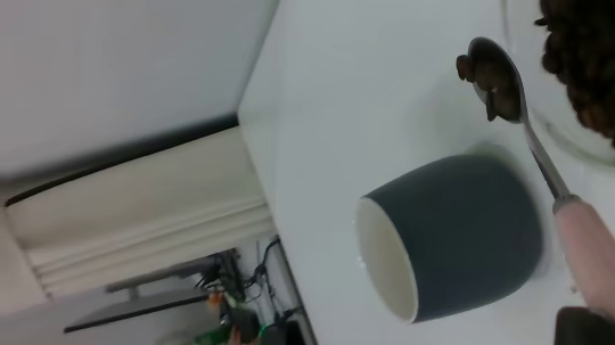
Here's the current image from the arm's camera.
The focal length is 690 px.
Tell me: the pink spoon or the grey cup, which is nearer the camera? Reply in plain English. -> That would be the pink spoon.
Estimate, in the real 3D scene, the distance from the pink spoon seen at column 611, row 272 to the grey cup seen at column 467, row 230. In mm, please. Reply in plain English. -> They're about 257 millimeters apart.
Can I get the width of the grey cup (mm)? Reply in plain English. -> Best guess: 110 millimeters.
